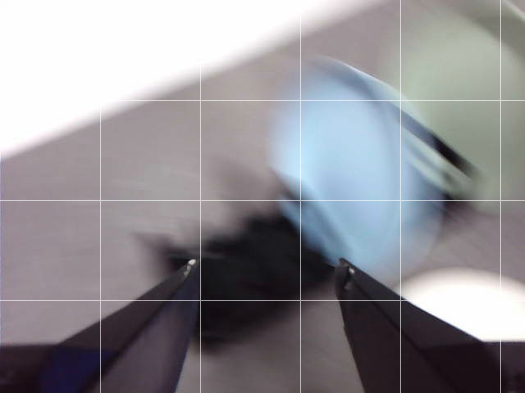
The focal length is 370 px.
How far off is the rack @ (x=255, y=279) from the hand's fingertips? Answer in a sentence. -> The rack @ (x=255, y=279) is located 321 millimetres from the end effector's fingertips.
